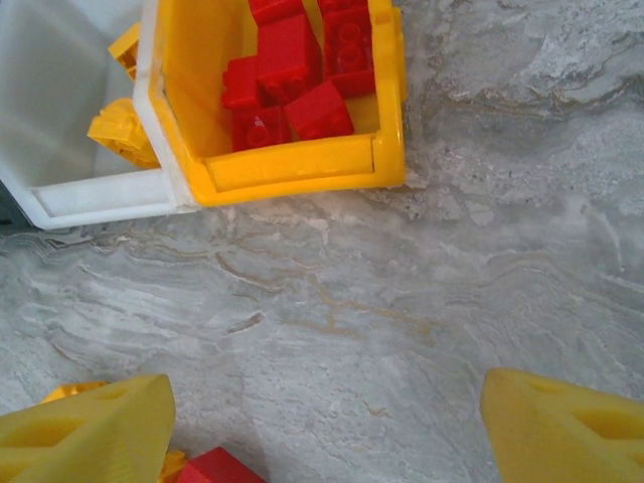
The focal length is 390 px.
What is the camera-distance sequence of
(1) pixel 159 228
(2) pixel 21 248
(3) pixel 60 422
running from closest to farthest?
(3) pixel 60 422 → (1) pixel 159 228 → (2) pixel 21 248

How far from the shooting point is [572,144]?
211 millimetres

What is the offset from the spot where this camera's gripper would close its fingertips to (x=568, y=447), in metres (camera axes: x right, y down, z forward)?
(0.038, -0.003, -0.031)

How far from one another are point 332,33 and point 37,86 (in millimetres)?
197

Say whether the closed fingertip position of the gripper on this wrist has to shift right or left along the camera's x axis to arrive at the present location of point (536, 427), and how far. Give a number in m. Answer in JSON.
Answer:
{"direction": "right", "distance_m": 0.038}

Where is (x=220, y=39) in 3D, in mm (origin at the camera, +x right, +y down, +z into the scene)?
(-66, -131, 252)

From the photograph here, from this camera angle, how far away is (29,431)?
6.9 centimetres

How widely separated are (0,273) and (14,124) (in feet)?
0.416

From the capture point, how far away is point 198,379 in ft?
0.770

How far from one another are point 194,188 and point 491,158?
0.551 feet

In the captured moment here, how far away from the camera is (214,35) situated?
24.5cm

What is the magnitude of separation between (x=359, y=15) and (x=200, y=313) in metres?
0.208

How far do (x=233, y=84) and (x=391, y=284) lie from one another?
0.153 meters

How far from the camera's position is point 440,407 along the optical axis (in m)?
0.197

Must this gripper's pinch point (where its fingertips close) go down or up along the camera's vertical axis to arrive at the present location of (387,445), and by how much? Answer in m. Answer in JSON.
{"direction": "down", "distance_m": 0.068}

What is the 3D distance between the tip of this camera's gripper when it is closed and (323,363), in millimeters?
128

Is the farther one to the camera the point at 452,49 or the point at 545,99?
the point at 452,49

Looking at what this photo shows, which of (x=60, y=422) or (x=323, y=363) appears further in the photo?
(x=323, y=363)

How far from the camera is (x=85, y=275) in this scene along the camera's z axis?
0.277 m

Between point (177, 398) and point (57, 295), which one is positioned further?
point (57, 295)

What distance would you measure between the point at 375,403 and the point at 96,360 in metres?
0.185

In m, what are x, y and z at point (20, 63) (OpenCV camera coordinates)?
(-0.192, -0.113, 0.247)

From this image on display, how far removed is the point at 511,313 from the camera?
0.199m

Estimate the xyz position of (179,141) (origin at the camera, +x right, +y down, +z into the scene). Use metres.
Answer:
(-0.075, -0.052, 0.204)

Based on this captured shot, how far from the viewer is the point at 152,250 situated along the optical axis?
26.7cm

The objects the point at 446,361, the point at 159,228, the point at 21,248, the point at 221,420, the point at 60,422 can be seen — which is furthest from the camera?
the point at 21,248

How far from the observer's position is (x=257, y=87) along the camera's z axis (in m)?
0.233
